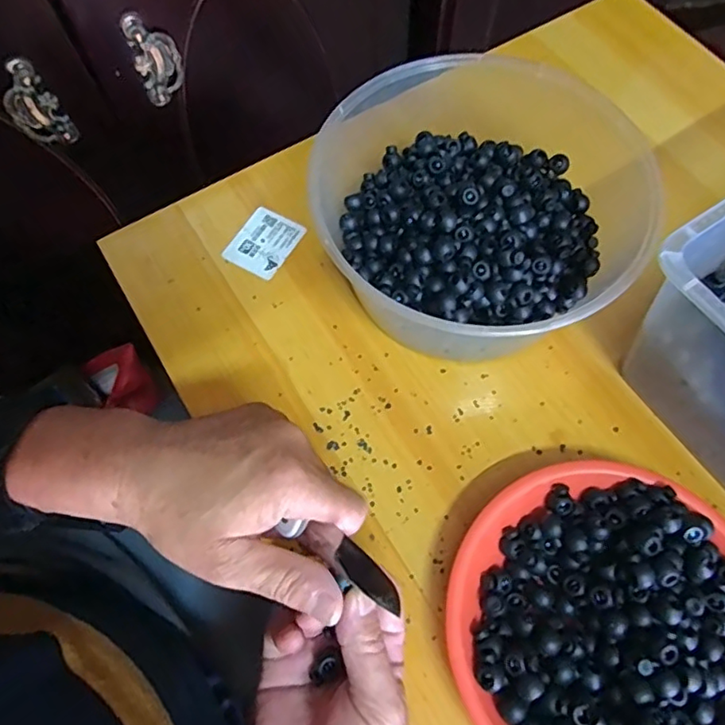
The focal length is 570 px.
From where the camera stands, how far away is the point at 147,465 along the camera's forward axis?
28.6cm

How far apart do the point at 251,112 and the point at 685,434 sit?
54.3cm

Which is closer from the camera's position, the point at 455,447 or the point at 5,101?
the point at 455,447

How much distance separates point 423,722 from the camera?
34.7cm

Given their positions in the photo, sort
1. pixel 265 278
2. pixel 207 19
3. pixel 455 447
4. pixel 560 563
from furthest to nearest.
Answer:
1. pixel 207 19
2. pixel 265 278
3. pixel 455 447
4. pixel 560 563

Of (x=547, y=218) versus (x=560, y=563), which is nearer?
(x=560, y=563)

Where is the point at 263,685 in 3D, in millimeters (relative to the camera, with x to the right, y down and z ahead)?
(-54, 176, 312)

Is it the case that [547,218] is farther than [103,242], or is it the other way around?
[103,242]

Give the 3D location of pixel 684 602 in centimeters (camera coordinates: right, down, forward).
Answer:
(18.7, 13.9, 33.1)

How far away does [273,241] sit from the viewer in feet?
1.579

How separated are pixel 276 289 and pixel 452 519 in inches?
8.82

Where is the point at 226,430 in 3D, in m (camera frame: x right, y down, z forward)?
(-0.072, 0.036, 0.304)

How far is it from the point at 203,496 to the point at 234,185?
0.317 meters

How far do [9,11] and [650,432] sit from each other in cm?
57.6

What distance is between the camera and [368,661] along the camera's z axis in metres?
0.281

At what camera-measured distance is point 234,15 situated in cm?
53.7

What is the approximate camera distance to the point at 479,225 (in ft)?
1.341

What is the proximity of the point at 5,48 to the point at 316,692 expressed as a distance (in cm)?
52.6

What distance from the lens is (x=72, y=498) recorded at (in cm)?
28.4

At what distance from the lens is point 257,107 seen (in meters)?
0.645

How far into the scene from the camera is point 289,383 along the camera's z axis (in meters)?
0.432

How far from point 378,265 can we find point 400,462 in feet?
0.472

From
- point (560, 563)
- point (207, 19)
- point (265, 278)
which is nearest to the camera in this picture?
point (560, 563)
